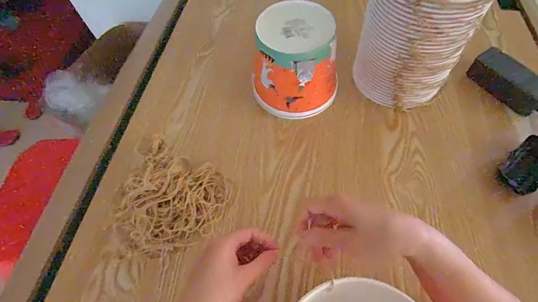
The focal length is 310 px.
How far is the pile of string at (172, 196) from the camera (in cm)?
45.2
